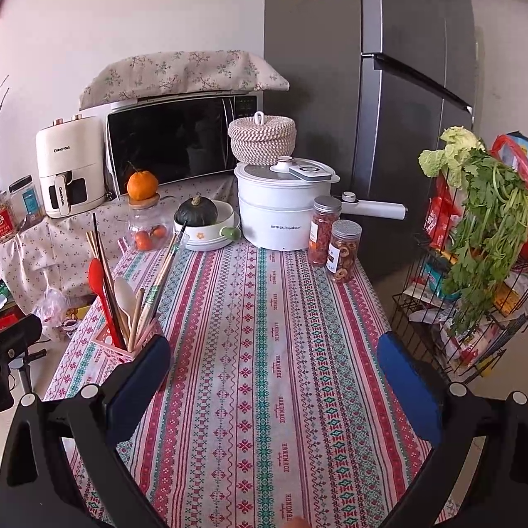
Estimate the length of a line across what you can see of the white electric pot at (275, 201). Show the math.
Real size: about 17.7 cm
Opposite edges: (286, 172), (293, 250)
Size in pixels = sqrt((293 - 286)^2 + (250 - 172)^2) = 78 px
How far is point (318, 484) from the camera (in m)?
0.212
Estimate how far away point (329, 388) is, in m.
0.332
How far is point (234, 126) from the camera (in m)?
0.536
